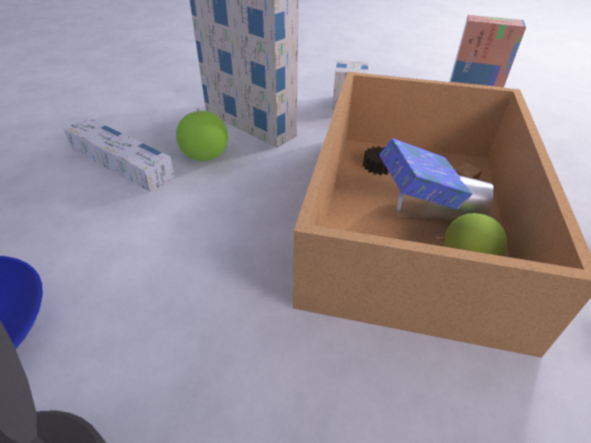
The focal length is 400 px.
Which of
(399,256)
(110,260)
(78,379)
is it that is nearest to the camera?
(399,256)

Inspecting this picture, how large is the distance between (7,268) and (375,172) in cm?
49.9

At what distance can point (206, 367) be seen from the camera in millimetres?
399

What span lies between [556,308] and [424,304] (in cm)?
11.3

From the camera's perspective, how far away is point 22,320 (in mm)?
426

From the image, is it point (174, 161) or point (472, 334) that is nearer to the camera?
point (472, 334)

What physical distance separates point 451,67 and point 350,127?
44.5 centimetres

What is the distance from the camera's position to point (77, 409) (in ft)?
1.21

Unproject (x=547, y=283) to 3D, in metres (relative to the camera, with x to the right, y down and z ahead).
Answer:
(0.215, 0.053, 0.345)

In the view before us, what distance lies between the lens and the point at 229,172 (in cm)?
64.4

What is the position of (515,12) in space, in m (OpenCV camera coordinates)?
(0.724, -0.687, 1.330)

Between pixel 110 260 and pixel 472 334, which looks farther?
pixel 110 260

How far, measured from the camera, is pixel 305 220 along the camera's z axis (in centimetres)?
38.2

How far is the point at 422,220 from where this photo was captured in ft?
1.84

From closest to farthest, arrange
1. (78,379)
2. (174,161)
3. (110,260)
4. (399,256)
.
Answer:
1. (399,256)
2. (78,379)
3. (110,260)
4. (174,161)

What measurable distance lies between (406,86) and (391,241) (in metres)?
0.36

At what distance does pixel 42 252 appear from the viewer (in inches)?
20.08

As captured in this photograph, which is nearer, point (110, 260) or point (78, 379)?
point (78, 379)

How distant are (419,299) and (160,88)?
2.379ft

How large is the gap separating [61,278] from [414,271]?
40.2cm

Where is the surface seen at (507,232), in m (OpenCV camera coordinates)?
(0.278, 0.014, 0.531)

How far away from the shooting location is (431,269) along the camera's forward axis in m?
0.36

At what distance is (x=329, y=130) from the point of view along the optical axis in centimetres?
50.7
